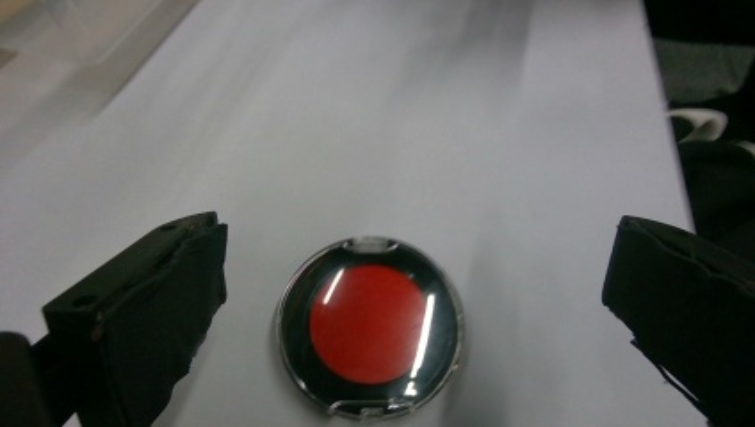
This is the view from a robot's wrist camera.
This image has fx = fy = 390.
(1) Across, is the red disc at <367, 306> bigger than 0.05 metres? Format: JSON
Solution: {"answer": false}
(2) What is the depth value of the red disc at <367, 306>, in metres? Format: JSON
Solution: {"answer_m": 0.128}
